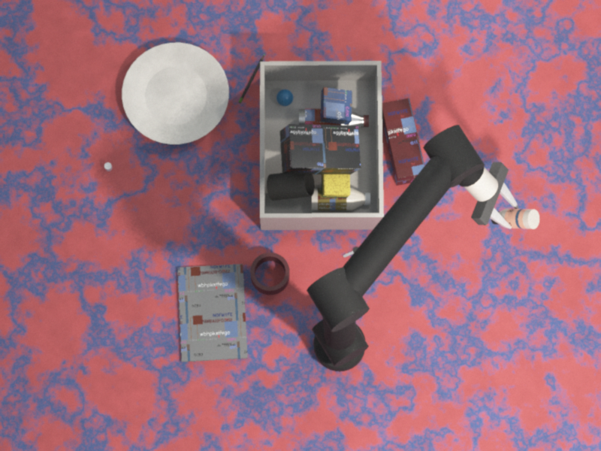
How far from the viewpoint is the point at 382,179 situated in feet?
15.591

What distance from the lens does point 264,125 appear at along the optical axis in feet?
15.704

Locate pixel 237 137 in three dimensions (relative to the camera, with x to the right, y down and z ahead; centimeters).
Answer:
(-16.0, -22.2, 490.5)

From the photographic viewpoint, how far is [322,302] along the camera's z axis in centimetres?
418.9

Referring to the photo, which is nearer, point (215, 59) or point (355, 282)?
point (355, 282)

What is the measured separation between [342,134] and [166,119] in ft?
1.573

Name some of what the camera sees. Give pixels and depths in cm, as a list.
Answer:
- pencil [251, 80]: 493.5 cm

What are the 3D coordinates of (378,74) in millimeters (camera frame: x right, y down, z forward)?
(192, -372, 4820)

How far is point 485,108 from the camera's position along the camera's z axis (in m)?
4.924

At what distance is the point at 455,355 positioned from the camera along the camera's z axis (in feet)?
15.627

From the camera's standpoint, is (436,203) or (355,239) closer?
(436,203)

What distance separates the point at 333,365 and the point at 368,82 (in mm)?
740

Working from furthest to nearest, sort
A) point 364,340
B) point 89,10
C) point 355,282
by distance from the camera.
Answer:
1. point 89,10
2. point 364,340
3. point 355,282

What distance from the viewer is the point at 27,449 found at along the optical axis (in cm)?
470.5

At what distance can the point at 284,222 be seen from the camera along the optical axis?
4.770 meters

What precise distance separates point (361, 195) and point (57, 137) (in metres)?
0.781

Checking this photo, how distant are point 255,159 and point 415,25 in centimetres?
54.1

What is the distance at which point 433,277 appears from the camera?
4813 mm
